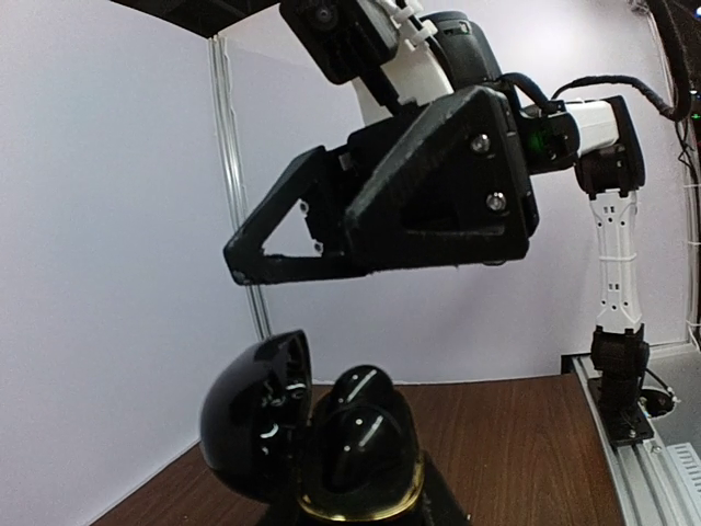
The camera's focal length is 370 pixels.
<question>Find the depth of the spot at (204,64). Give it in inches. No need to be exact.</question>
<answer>Close to 31 inches.</answer>
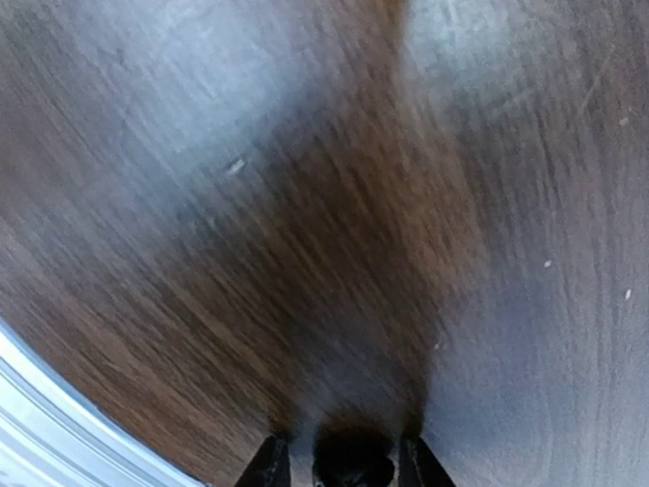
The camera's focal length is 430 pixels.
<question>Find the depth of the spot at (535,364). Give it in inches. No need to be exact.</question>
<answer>Close to 3 inches.</answer>
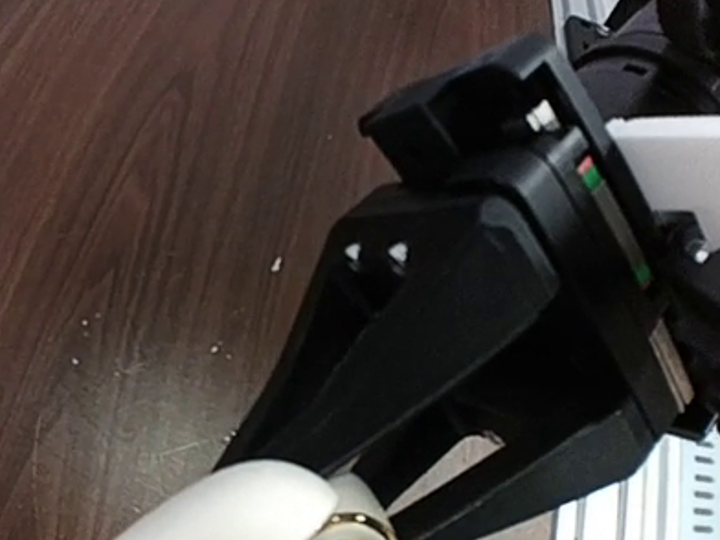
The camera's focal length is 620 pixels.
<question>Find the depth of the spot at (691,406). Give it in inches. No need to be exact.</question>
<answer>Close to 5 inches.</answer>
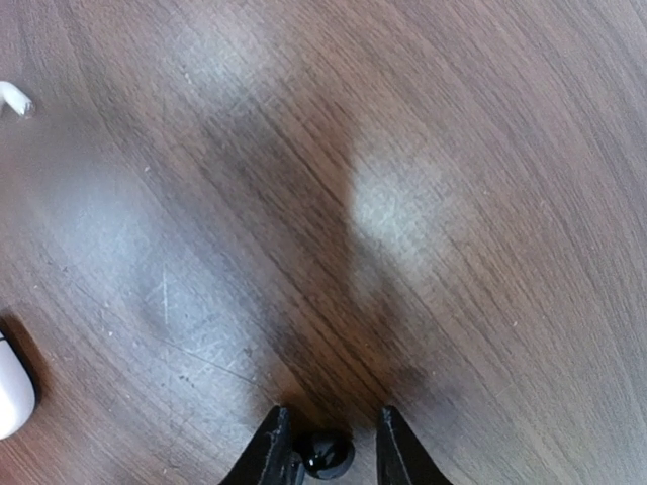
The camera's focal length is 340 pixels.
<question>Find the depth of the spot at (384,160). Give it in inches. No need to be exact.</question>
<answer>Close to 3 inches.</answer>
